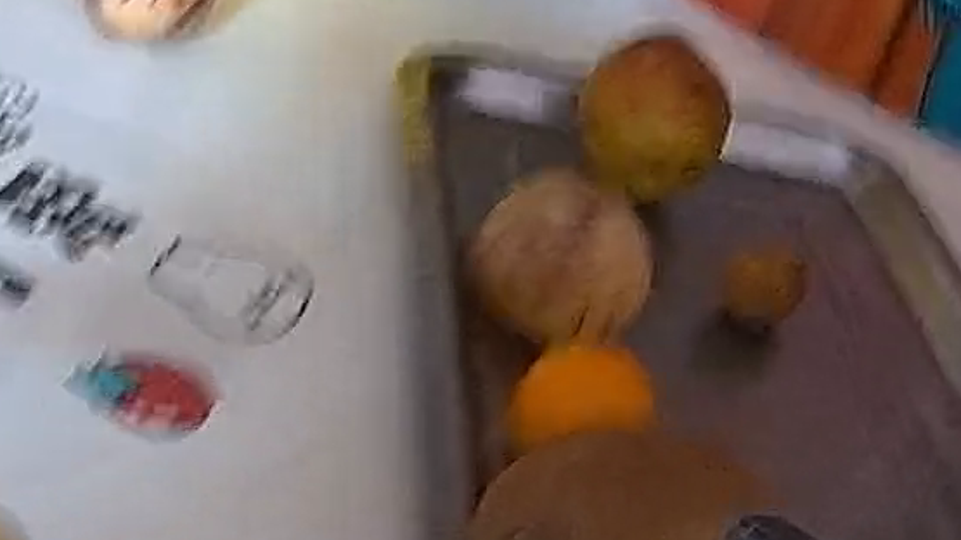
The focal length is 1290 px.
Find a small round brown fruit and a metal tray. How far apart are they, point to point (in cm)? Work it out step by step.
Small round brown fruit: pixel (556, 260), depth: about 32.6 cm
Metal tray: pixel (883, 417), depth: about 34.8 cm
Difference in the image plane: about 11.6 cm
Depth difference = 34.8 - 32.6 = 2.2 cm
Straight-line distance = sqrt(difference in the image plane^2 + depth difference^2) = sqrt(11.6^2 + 2.2^2) = 11.8 cm
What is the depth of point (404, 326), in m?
0.332
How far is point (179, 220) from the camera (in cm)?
34.5
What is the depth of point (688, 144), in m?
0.399
